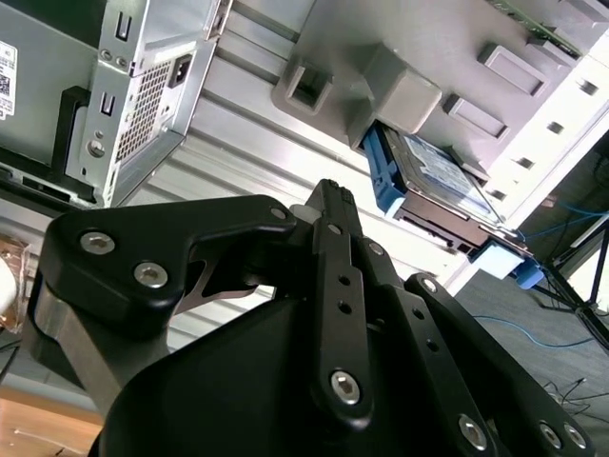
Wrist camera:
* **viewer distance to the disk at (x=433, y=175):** 26 centimetres.
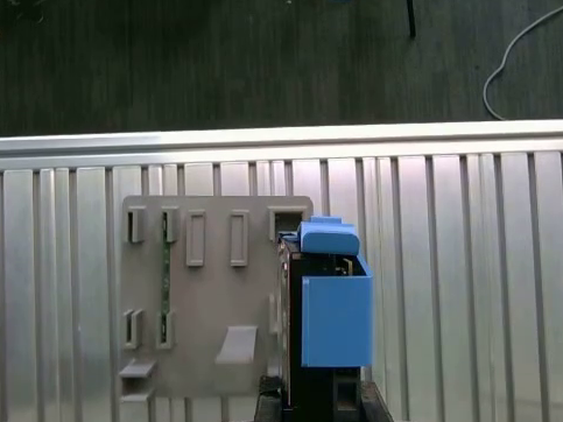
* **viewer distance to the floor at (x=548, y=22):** 136 centimetres.
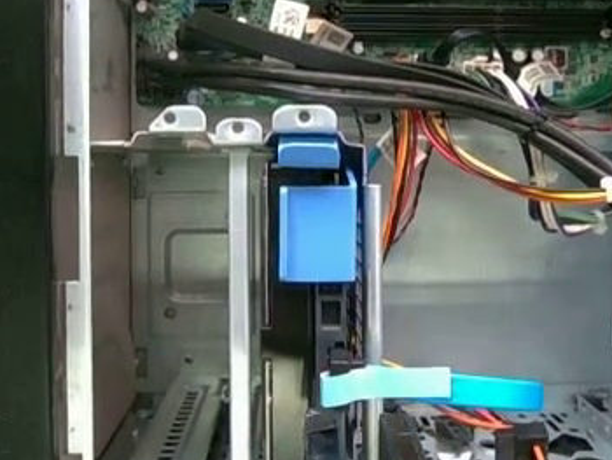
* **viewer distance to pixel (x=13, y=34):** 16 centimetres.
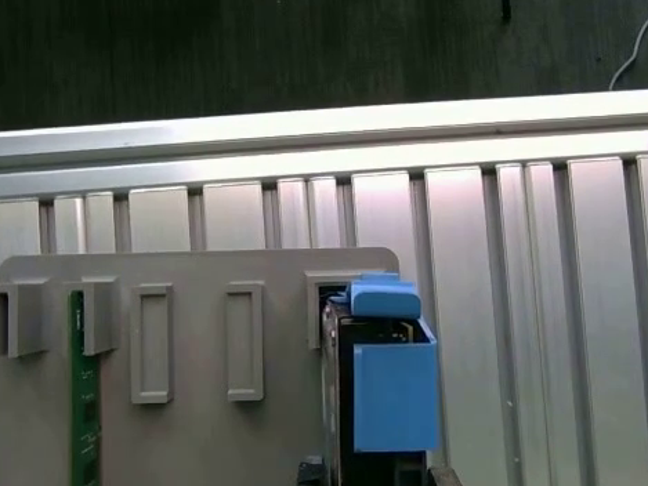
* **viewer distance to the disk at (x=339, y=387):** 13 centimetres.
